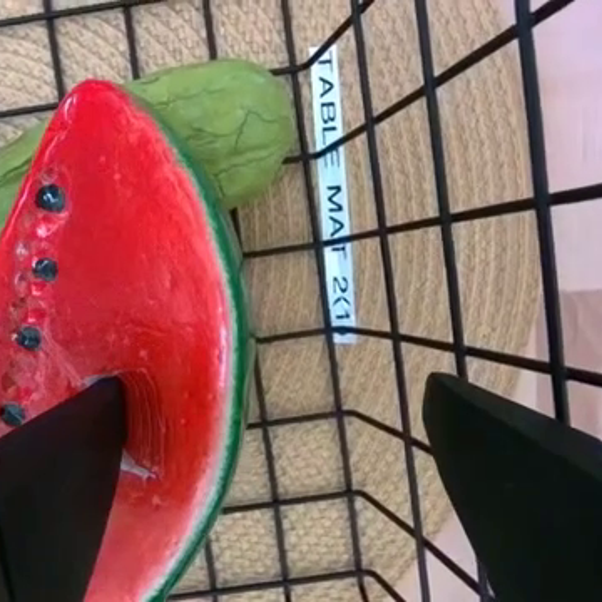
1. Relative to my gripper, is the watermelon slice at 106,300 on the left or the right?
Pretty sure it's left.
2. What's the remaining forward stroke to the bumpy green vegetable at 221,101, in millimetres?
The bumpy green vegetable at 221,101: 50 mm.
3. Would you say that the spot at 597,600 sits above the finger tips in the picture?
No.
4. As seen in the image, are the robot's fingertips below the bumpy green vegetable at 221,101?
Yes.
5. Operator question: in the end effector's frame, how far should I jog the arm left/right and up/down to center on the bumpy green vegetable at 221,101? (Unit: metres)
It's 0.011 m left and 0.058 m up in the gripper's frame.
